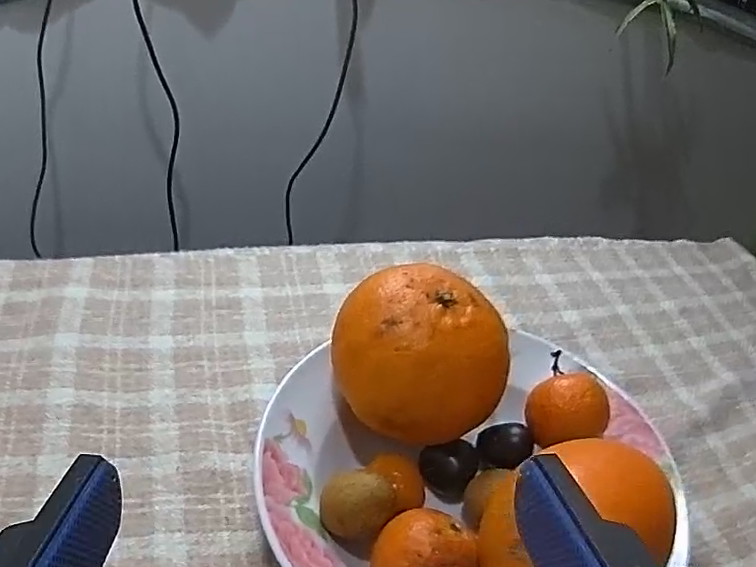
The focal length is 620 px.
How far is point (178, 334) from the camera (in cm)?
31.0
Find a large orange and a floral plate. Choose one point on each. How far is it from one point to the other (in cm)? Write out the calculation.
Large orange: pixel (416, 340), depth ~ 21.9 cm
Floral plate: pixel (310, 435), depth ~ 24.0 cm
Difference in the image plane ~ 5.5 cm
Depth difference = 24.0 - 21.9 = 2.1 cm
Total distance = sqrt(difference in the image plane**2 + depth difference**2) = sqrt(5.5**2 + 2.1**2) = 5.9 cm
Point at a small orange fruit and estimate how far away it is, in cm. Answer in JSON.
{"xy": [421, 561], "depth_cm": 18.1}
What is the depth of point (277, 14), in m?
0.458
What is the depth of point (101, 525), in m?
0.102
